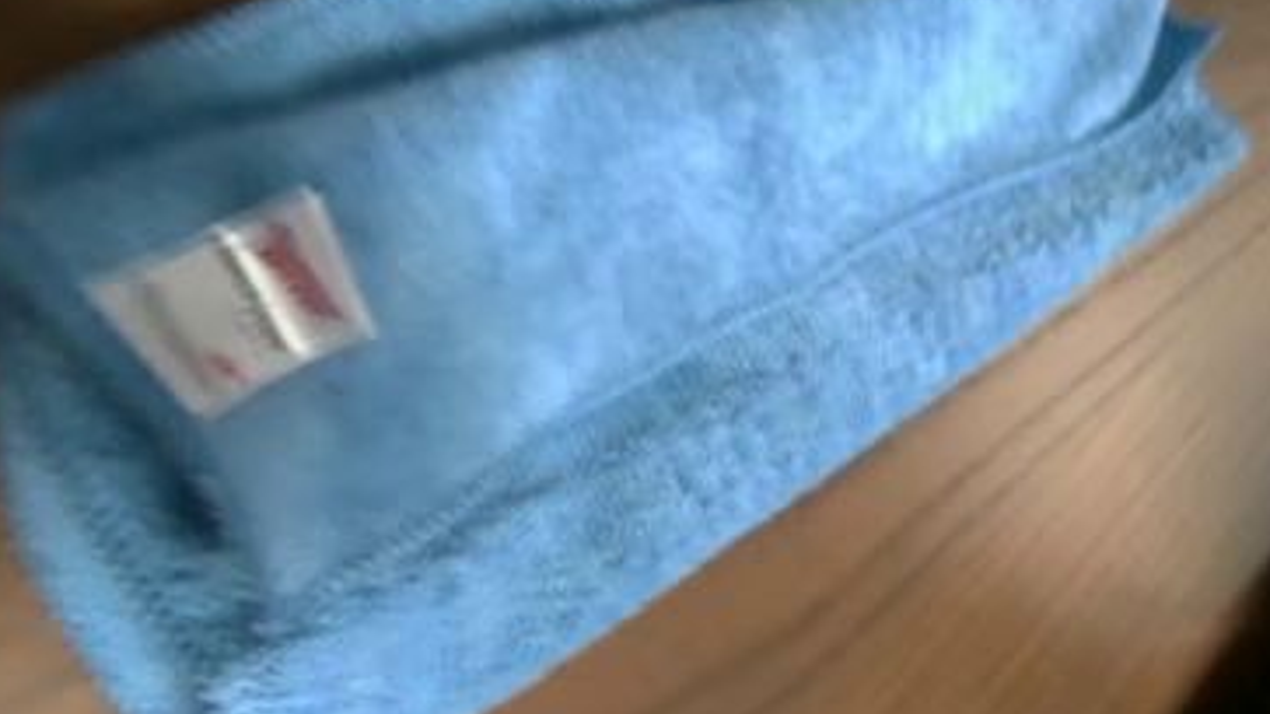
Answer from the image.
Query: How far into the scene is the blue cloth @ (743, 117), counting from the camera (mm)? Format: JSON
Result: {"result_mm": 216}
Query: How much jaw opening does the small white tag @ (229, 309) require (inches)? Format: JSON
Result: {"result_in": 0.8}
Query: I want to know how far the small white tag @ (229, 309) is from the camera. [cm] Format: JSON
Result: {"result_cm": 15.3}
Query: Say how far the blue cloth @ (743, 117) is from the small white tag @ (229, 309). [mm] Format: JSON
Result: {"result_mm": 108}
